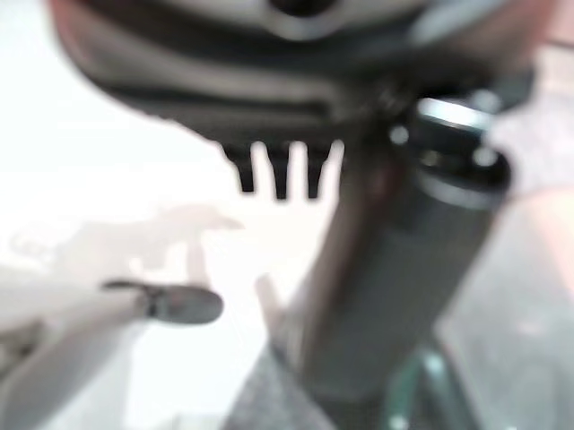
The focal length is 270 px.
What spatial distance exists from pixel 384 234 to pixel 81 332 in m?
0.130

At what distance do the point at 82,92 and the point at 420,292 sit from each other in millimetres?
566

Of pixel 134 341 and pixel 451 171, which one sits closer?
pixel 451 171

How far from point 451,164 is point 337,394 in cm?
11.8

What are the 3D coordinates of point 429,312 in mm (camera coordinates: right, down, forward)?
(34, 23, 71)

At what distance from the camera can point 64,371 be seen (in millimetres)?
101

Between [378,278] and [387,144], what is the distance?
0.100ft

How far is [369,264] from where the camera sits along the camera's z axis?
6.4cm

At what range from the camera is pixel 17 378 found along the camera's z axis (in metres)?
0.081

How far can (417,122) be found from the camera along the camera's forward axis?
50mm

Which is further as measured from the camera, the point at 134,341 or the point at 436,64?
the point at 134,341

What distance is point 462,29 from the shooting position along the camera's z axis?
3.9 cm

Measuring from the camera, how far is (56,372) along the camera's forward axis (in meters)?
0.097

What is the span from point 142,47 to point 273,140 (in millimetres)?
35

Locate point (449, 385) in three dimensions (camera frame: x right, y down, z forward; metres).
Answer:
(0.067, 0.072, 0.121)

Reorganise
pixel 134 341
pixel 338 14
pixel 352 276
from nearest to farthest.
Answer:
pixel 338 14, pixel 352 276, pixel 134 341

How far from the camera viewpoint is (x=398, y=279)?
6.3cm

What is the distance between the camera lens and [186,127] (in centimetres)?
6.2

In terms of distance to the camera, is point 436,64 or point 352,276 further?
point 352,276

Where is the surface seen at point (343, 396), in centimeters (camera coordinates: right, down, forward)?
(2.0, 8.1, 12.9)

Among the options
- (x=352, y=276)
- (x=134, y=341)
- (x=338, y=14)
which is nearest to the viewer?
(x=338, y=14)

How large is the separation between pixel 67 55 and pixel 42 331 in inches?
3.78

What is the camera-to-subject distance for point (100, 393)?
13.48 inches
